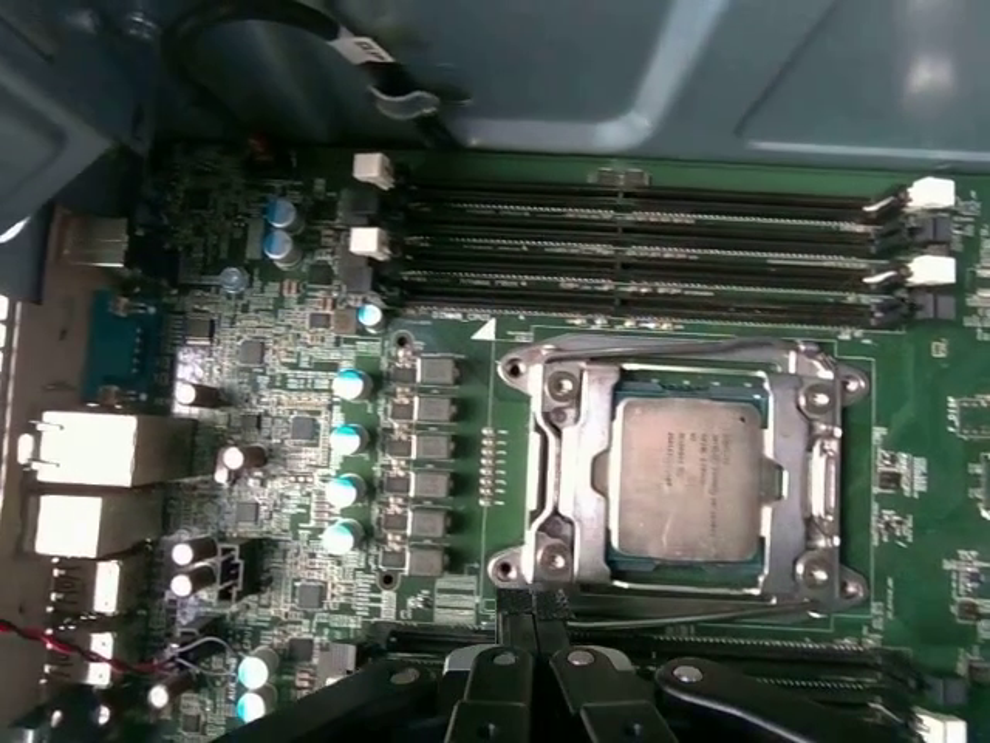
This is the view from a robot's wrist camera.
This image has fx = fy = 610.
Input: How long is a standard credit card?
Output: A standard credit card is about 8.6 centimetres long.
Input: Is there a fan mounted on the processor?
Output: No, its top is bare.
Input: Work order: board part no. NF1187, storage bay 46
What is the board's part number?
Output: NF1187
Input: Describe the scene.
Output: A green computer motherboard sits inside a grey metal case, with a processor held in a metal socket frame. Black memory slots run above and below the socket, and metal ports and capacitors are on the left. A black gripper reaches in from the bottom.
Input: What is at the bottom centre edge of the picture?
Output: Gripper
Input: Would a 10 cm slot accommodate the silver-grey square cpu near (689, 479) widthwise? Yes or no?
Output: yes
